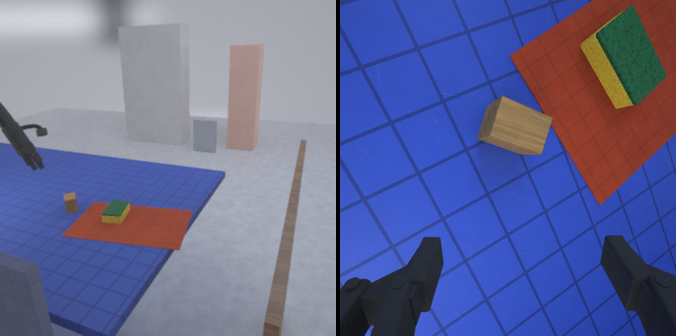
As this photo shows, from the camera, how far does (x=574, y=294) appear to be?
0.308 m

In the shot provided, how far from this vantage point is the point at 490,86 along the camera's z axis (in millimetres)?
250

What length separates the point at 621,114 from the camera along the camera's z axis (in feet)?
1.033

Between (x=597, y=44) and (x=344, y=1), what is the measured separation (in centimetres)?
25.2

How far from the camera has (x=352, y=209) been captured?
0.210 metres

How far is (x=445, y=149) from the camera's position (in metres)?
0.237

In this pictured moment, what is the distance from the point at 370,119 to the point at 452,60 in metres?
0.098

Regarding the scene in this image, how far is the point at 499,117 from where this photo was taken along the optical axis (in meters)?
0.203

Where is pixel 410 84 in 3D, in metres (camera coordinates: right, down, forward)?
(-0.095, -0.081, 0.221)

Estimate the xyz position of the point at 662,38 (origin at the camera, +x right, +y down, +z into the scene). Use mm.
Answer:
(212, -180, 332)

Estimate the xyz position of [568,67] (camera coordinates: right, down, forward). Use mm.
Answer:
(71, -120, 281)

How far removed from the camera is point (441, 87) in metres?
0.232

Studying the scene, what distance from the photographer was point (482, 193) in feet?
0.834

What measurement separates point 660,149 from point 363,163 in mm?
380

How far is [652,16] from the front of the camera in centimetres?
32.3
